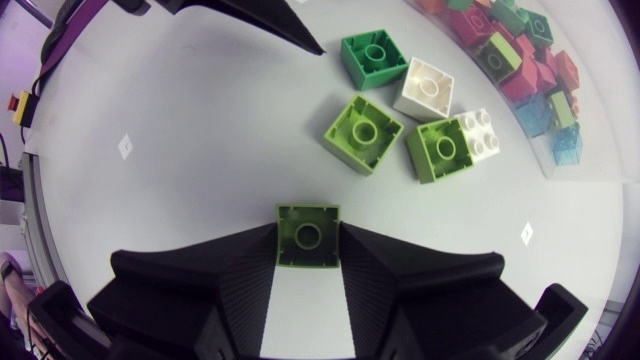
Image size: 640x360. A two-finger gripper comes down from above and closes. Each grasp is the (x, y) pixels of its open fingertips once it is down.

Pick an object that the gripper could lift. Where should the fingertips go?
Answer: [[323, 113], [396, 167]]

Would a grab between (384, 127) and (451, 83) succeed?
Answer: No

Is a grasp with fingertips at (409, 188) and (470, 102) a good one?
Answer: Yes

